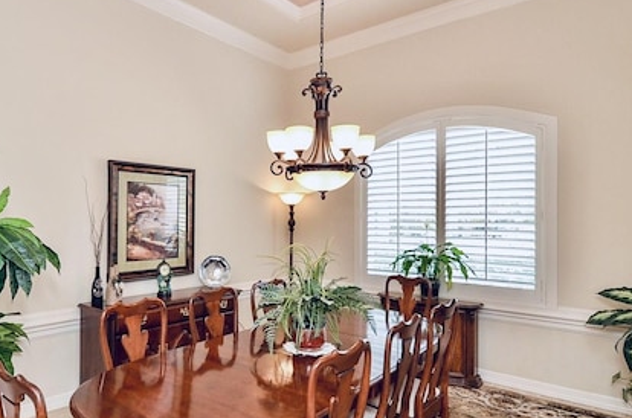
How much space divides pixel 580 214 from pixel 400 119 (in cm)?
182

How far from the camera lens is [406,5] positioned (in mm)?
4595

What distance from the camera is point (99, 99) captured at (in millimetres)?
3744

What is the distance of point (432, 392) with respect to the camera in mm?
2790

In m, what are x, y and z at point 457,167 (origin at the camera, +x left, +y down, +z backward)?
(-1.29, -0.38, -4.53)

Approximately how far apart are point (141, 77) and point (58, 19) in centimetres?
79

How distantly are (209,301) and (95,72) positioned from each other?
2.15m

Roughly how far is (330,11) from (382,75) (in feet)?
2.84

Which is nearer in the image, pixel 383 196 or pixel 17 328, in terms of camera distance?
pixel 17 328

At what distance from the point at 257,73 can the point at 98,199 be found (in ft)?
8.09

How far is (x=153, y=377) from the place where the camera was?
211 cm

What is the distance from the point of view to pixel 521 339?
425cm

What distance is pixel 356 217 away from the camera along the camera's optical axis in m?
5.14

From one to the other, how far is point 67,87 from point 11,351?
2045 mm

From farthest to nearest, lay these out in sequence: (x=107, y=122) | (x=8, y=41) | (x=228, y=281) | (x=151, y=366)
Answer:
(x=228, y=281) → (x=107, y=122) → (x=8, y=41) → (x=151, y=366)

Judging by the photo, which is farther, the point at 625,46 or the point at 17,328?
the point at 625,46

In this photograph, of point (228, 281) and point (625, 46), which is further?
point (228, 281)

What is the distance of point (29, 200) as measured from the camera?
3243mm

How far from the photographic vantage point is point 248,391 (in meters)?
1.99

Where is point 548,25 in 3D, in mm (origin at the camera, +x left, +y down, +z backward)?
(-1914, -1523, -4210)

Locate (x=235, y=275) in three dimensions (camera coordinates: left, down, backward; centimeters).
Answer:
(88, 72, -496)

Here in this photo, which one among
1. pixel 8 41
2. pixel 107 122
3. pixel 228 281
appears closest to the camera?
pixel 8 41

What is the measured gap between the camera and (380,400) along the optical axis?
6.61 ft
